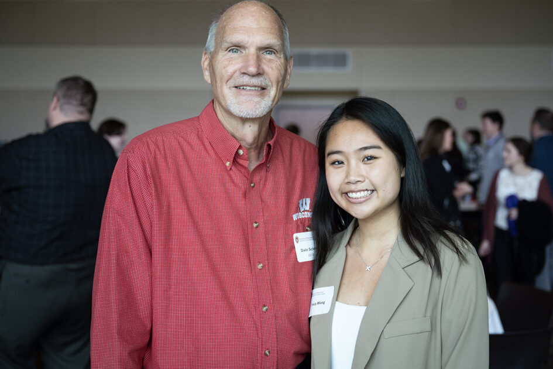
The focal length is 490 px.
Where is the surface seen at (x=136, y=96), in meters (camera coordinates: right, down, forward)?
(-2.48, -1.54, 8.66)

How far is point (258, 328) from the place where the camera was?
5.01 ft

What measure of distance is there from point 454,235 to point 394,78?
7.55 meters

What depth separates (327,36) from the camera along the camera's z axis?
862cm

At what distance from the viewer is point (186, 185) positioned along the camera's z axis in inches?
63.7

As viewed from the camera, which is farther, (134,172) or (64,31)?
(64,31)

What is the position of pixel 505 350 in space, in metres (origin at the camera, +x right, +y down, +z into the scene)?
(0.92, 0.66, 1.96)

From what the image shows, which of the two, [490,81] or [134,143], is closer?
[134,143]

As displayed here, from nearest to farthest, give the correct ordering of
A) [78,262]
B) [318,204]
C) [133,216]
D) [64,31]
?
[133,216], [318,204], [78,262], [64,31]

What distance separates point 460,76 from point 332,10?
8.32 feet

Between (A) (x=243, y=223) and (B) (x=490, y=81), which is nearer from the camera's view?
(A) (x=243, y=223)

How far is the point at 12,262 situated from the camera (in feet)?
8.36

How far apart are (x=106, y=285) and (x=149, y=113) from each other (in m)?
7.58

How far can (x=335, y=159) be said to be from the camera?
166 cm

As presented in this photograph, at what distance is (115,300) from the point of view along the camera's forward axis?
1.46m

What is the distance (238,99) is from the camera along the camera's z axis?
1.66 meters

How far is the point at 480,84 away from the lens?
341 inches

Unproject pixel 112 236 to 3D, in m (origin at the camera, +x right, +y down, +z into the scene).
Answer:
(-0.49, 0.16, 1.48)

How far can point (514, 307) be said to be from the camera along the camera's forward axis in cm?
268

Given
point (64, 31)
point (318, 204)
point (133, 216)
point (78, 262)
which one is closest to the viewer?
point (133, 216)

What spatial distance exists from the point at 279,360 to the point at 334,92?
25.6 feet

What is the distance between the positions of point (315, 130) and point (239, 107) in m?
0.47

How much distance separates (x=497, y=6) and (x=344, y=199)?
27.7ft
